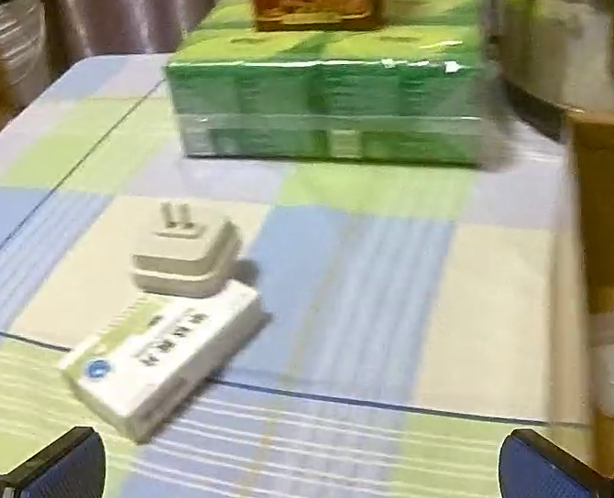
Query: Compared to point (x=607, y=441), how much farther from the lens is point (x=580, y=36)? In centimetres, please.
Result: Close to 18.1 centimeters.
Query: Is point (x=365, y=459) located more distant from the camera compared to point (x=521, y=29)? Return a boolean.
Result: false
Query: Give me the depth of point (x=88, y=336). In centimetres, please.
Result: Roughly 45.7 centimeters from the viewpoint.
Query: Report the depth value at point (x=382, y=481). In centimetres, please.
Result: I'd say 34.7 centimeters.
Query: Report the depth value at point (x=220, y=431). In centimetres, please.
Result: That's 38.5 centimeters.
